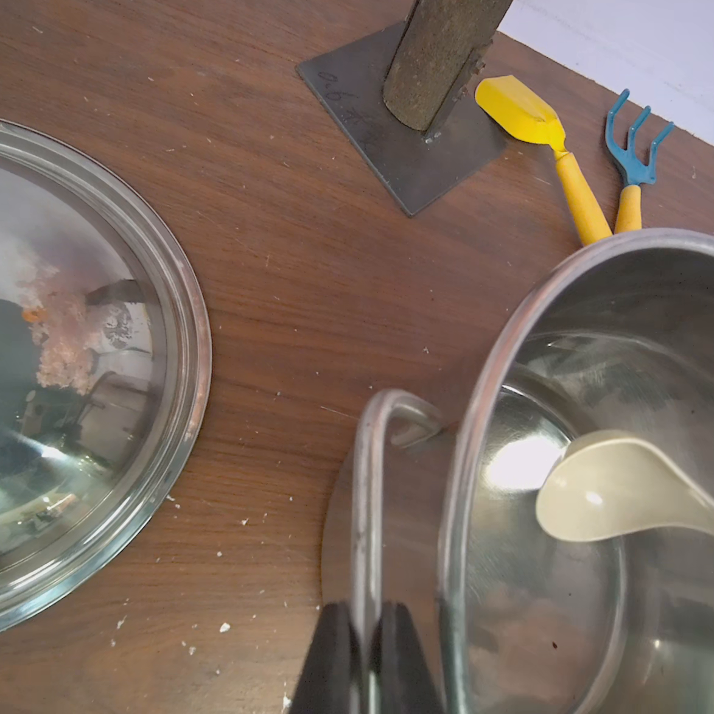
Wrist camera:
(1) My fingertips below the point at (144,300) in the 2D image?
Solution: Yep.
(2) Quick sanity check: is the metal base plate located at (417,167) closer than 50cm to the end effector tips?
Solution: Yep.
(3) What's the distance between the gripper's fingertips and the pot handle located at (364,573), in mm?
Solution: Roughly 12mm.
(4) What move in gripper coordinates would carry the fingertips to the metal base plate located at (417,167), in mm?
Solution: 51mm right, 71mm up, 352mm forward.
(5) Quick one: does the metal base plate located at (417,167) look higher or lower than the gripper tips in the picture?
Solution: Higher.
